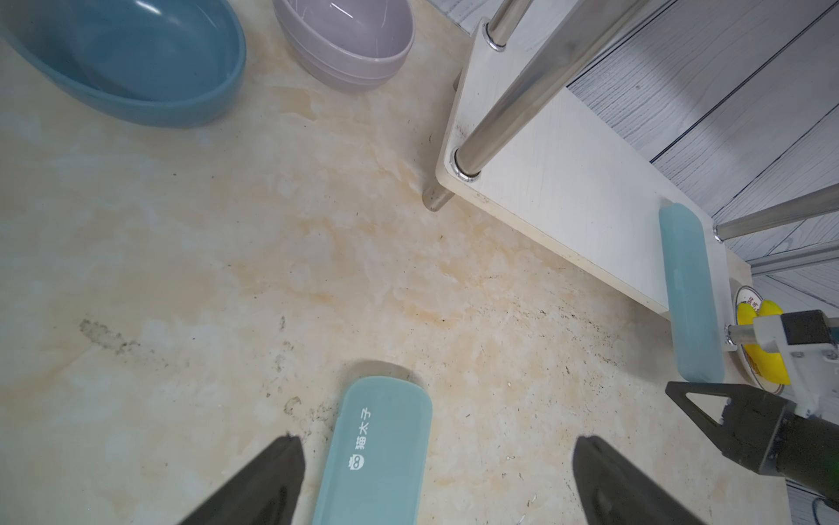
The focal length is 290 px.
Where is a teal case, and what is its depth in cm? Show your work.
Pixel: (371, 485)
Endpoints: (330, 447), (424, 462)
Span in pixels = √((424 − 330)² + (462 − 447)²) = 95 px
Actual span ≈ 7.2 cm
Depth = focal length × actual span ÷ span in pixels = 290 × 7.2 ÷ 95 = 22.0 cm
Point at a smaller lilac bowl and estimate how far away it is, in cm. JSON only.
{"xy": [351, 39], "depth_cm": 27.9}
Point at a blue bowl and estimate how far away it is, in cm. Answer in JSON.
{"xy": [150, 59], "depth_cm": 20.9}
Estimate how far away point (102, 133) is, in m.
0.193
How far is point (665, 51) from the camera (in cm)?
38.8
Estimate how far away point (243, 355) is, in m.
0.202
